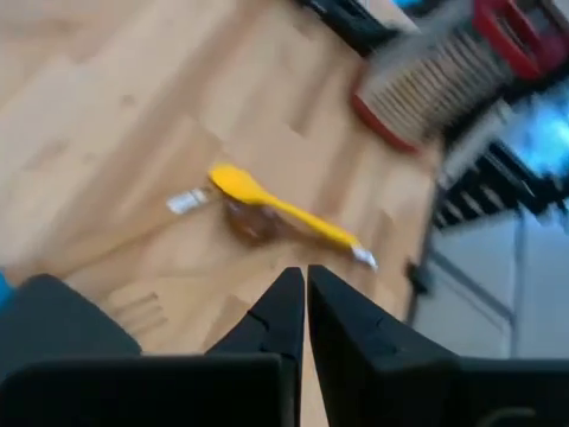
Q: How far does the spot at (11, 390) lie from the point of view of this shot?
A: Maybe 1.3 in.
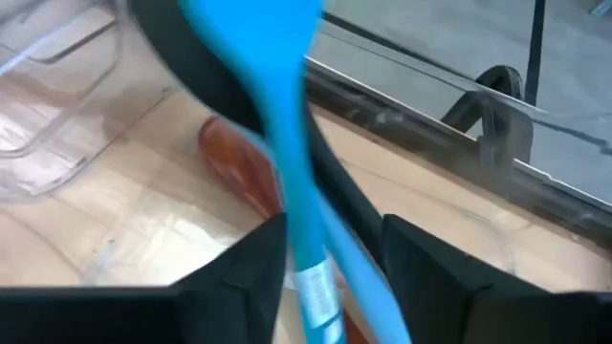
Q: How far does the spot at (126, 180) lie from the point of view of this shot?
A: Maybe 7.1 in.
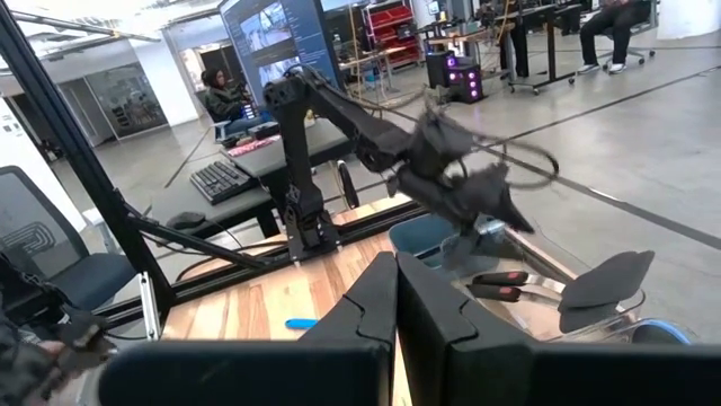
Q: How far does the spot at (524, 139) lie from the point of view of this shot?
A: Maybe 134.8 in.
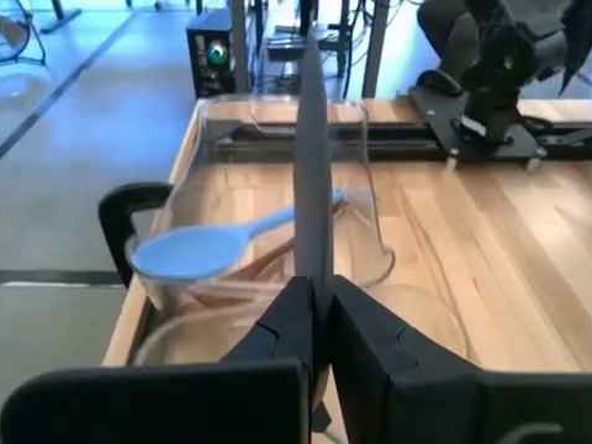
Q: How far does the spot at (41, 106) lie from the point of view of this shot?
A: Maybe 97.9 in.
